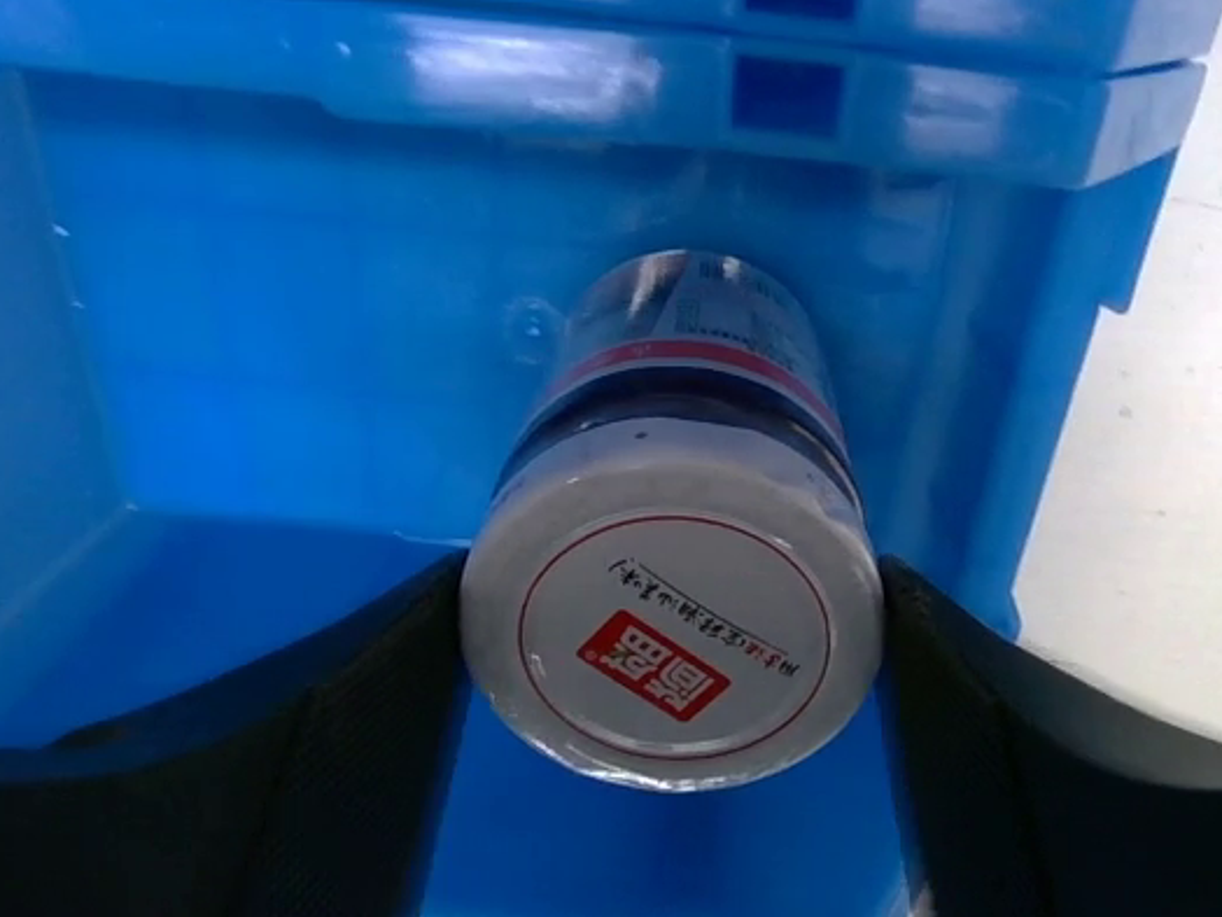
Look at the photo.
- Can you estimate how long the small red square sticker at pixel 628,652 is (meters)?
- roughly 0.020 meters
